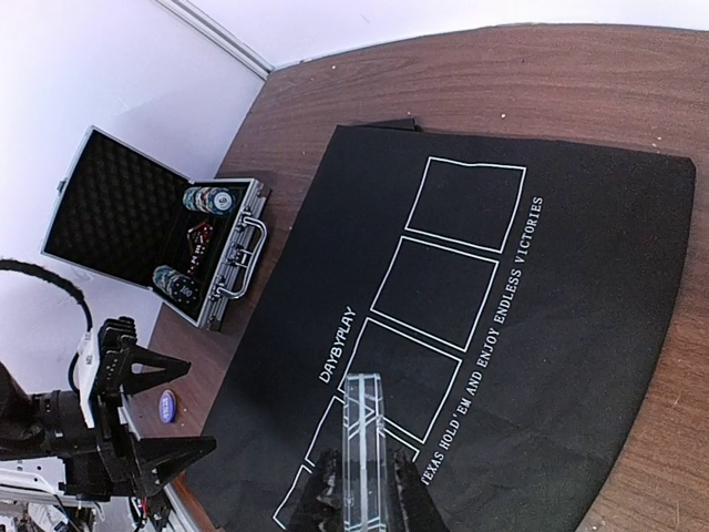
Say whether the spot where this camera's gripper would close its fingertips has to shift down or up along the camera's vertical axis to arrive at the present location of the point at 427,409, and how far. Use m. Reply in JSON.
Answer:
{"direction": "down", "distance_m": 0.055}

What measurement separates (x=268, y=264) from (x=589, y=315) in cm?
34.6

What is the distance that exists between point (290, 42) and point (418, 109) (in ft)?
1.09

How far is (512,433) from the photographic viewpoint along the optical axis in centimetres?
22.1

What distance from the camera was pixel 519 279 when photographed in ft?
0.83

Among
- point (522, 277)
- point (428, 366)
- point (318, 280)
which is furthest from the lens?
point (318, 280)

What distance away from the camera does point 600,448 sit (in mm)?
181

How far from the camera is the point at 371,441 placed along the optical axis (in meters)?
0.09

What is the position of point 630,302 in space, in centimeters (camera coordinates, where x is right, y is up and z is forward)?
(17.4, -2.5, 19.8)

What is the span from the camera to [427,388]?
0.27 m

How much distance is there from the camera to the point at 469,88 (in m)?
0.34

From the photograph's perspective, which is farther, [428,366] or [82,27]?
[82,27]

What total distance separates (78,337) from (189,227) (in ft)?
0.95

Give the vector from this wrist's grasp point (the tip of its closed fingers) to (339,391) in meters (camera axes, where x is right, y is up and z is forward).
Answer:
(-0.019, -0.059, 0.227)

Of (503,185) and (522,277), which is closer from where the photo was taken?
(522,277)

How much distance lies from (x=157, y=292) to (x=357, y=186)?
1.268 feet

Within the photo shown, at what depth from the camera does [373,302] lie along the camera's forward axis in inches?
12.79

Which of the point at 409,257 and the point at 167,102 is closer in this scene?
the point at 409,257

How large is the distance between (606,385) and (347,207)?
28.0 centimetres

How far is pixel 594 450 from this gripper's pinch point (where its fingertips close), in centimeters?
18.2

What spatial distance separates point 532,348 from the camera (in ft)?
0.76

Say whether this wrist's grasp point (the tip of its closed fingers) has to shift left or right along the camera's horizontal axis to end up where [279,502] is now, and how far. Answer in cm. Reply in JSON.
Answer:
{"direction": "left", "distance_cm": 8.0}

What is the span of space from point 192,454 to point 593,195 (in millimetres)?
373

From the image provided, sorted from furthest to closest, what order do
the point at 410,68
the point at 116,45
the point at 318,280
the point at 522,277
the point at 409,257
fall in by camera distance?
the point at 116,45 → the point at 410,68 → the point at 318,280 → the point at 409,257 → the point at 522,277

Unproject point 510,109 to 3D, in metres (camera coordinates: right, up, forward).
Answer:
(0.138, 0.141, 0.307)

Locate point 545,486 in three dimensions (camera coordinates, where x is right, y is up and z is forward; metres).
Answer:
(0.120, -0.144, 0.193)

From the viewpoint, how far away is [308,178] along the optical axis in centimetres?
44.9
